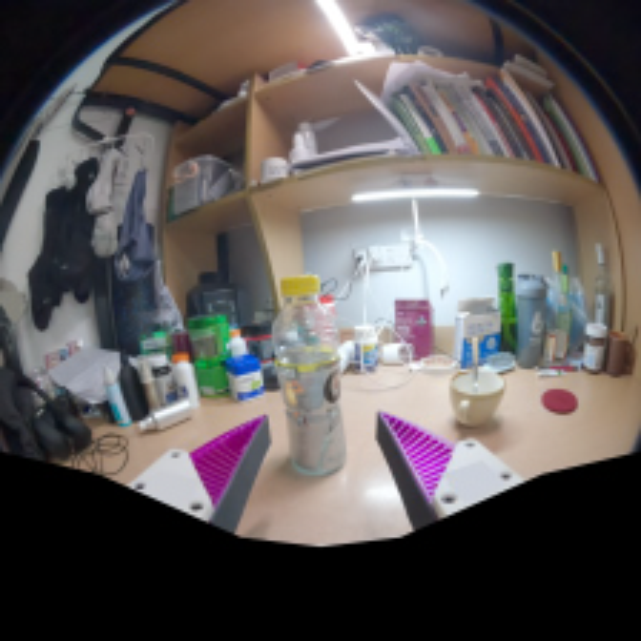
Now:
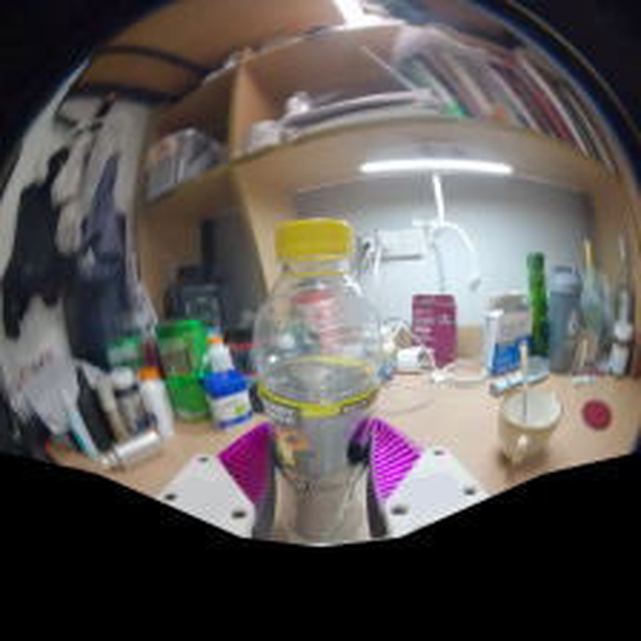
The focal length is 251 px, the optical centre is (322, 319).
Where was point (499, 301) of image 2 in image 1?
[467, 305]
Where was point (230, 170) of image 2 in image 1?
[247, 195]
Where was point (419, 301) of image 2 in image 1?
[400, 305]
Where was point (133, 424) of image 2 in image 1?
[163, 398]
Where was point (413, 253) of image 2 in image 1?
[399, 264]
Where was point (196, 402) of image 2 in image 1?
[218, 380]
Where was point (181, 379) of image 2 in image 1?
[208, 361]
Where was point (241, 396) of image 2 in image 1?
[256, 374]
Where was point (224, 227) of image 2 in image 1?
[237, 238]
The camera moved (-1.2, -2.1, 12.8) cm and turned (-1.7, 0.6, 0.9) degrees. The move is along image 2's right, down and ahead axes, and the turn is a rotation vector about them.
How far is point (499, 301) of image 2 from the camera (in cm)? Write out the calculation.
Match in image 1: (467, 305)
Lens distortion: too large to triangulate
Depth by eye ≈ 40.1 cm
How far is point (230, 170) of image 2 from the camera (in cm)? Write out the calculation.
Match in image 1: (247, 195)
Lens distortion: too large to triangulate
Depth by eye ≈ 40.1 cm
